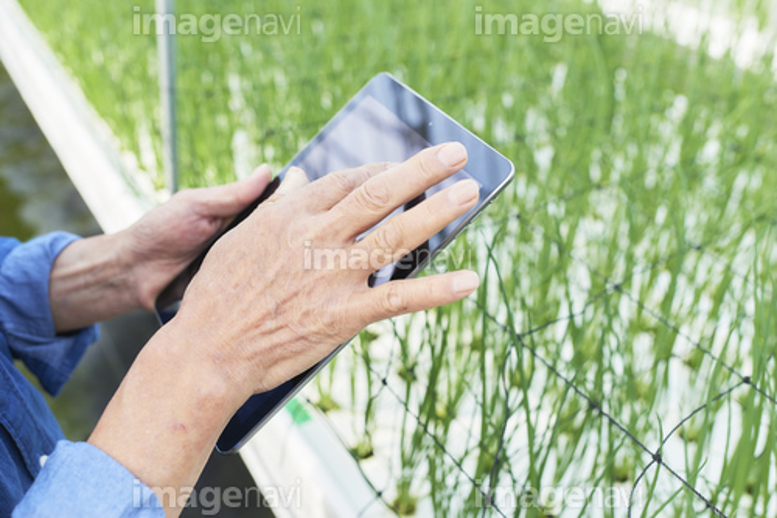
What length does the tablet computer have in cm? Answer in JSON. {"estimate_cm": 20.5}
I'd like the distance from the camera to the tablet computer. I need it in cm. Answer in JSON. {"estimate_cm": 52.4}
